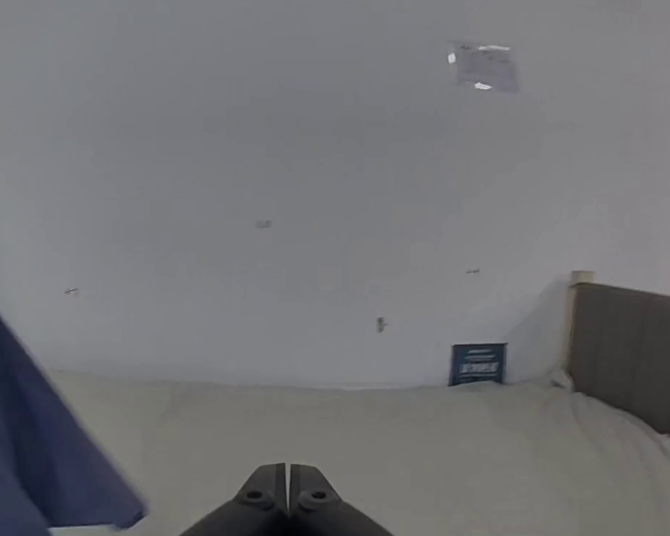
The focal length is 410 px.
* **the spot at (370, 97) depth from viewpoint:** 44.8 inches
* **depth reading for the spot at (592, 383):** 36.5 inches
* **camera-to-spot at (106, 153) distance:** 44.2 inches
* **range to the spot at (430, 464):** 26.3 inches
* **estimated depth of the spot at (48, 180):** 44.1 inches
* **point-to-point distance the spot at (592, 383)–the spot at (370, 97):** 39.5 inches
